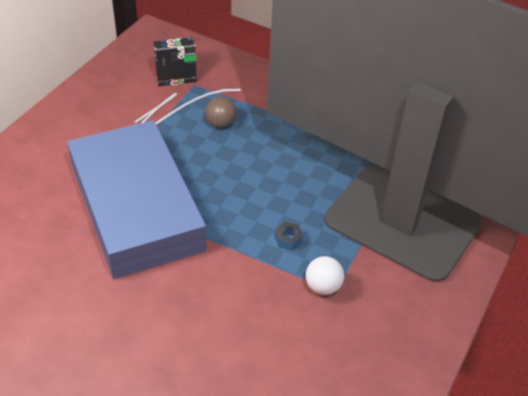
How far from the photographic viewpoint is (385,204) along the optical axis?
3.967 ft

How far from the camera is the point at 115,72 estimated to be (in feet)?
4.92

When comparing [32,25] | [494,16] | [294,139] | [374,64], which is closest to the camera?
[494,16]

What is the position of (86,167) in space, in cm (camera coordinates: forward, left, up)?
(122.9, 28.5, 4.8)

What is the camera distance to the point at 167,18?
10.723 ft

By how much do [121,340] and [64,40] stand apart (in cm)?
76.0

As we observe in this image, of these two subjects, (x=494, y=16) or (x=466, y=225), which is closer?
(x=494, y=16)

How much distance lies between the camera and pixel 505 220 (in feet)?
3.68

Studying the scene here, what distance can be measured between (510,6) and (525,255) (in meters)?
1.67

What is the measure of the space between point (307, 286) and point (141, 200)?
287mm

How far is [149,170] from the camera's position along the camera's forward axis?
1.23m

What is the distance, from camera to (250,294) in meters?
1.15

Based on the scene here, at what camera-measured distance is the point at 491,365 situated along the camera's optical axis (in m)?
2.17

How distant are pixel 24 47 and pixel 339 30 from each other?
2.300ft

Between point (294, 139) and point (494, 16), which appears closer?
point (494, 16)

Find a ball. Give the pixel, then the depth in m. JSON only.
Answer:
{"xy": [220, 112], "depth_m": 1.355}

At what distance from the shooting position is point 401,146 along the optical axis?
43.90 inches

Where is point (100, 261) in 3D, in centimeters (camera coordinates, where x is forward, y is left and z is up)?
(118.0, 25.2, -9.7)
